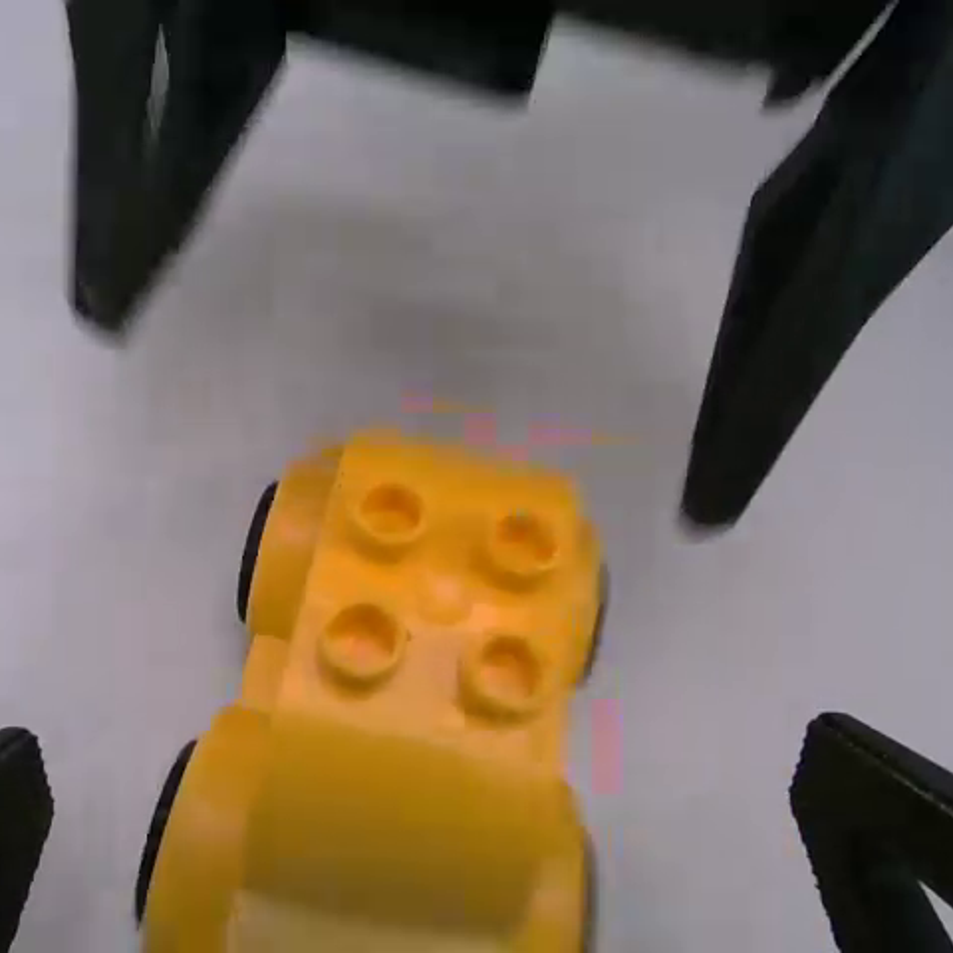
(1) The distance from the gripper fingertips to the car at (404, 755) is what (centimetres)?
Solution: 1.0 cm.
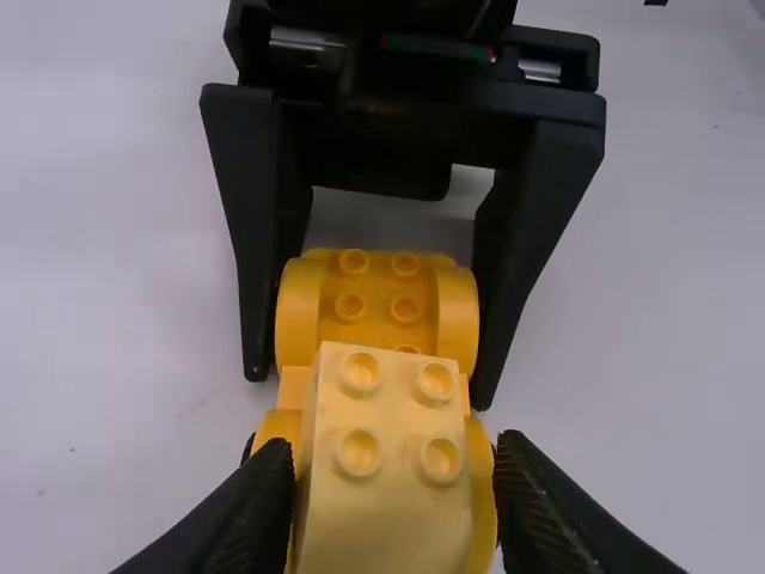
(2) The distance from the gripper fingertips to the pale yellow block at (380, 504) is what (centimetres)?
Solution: 1.0 cm.
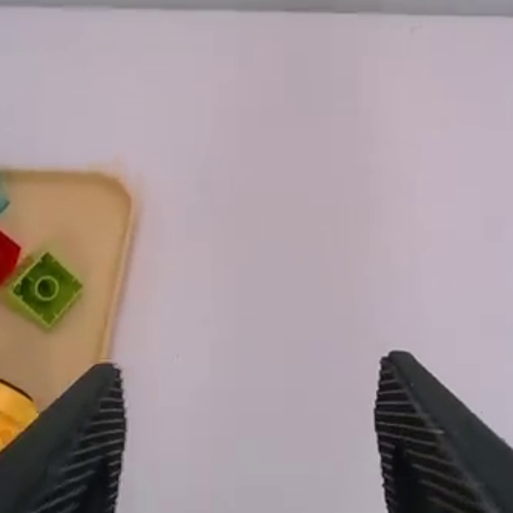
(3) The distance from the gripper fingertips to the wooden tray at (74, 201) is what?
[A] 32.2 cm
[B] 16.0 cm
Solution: A
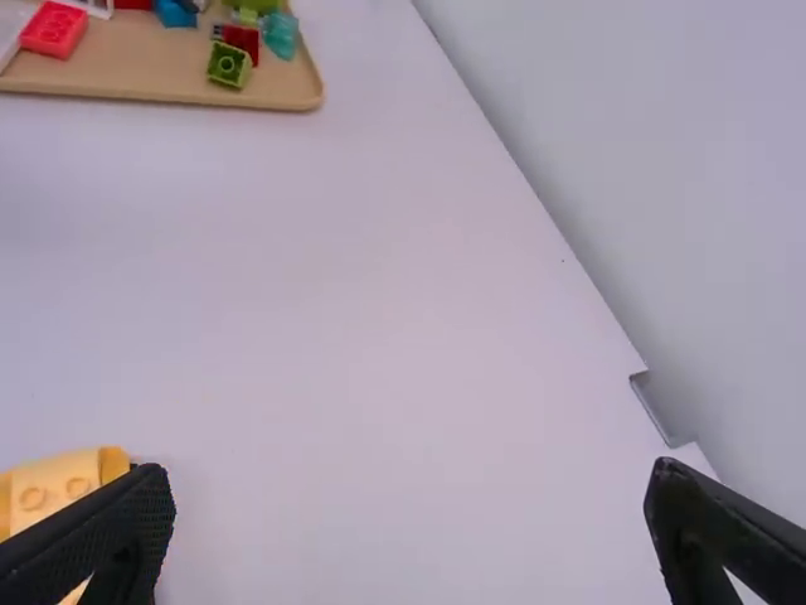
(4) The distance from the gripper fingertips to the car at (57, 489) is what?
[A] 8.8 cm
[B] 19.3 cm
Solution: B
